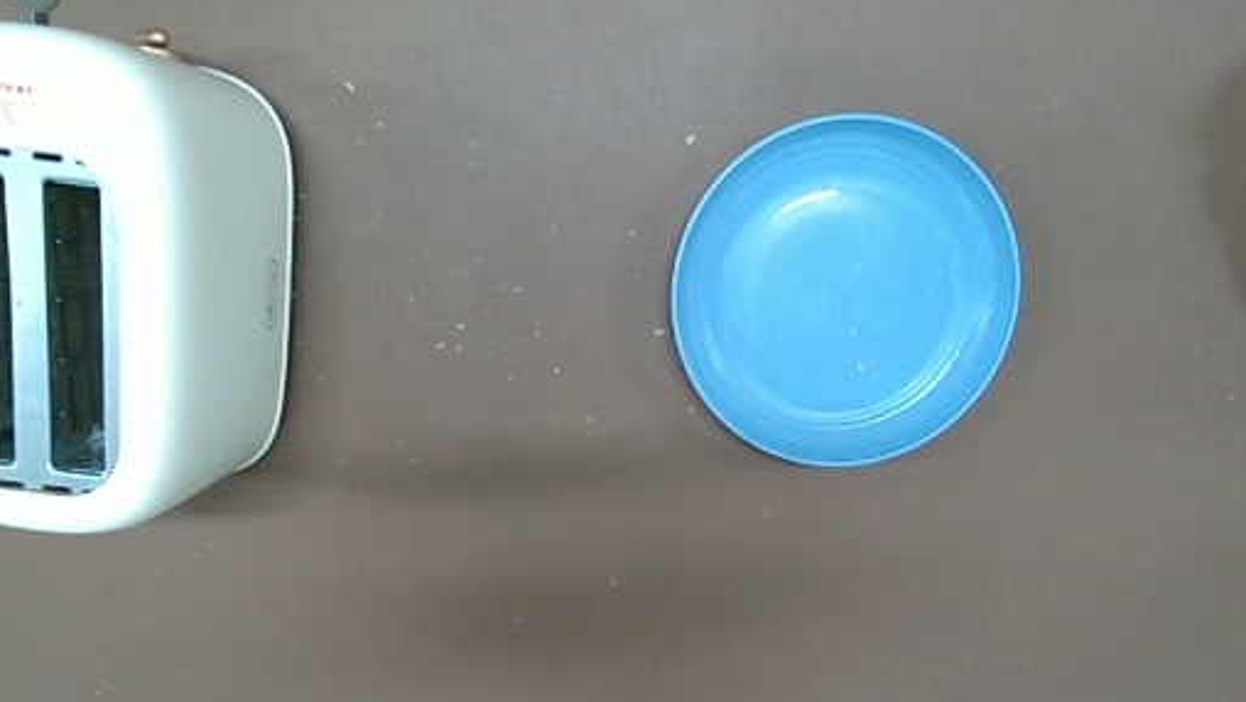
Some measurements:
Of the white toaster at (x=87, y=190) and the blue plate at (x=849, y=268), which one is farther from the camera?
the blue plate
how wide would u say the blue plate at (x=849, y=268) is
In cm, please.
roughly 19.8 cm
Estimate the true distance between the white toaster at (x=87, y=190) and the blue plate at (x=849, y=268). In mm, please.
roughly 401 mm
